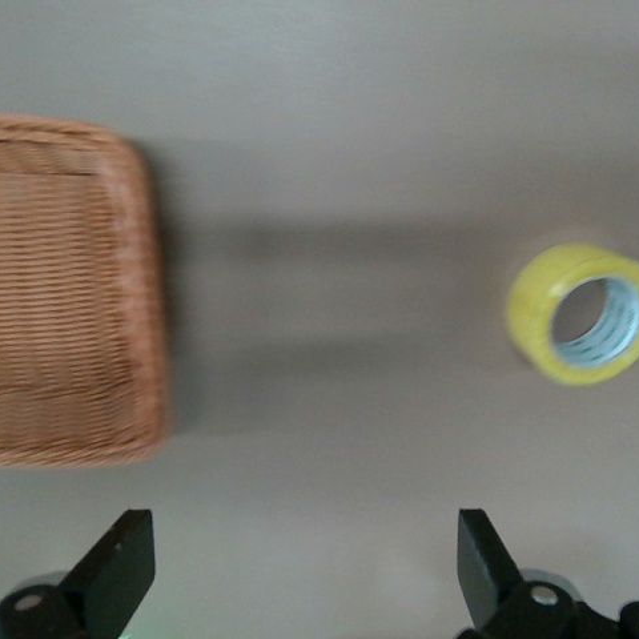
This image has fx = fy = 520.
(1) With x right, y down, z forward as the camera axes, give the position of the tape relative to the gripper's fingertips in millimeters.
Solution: (225, -71, 286)
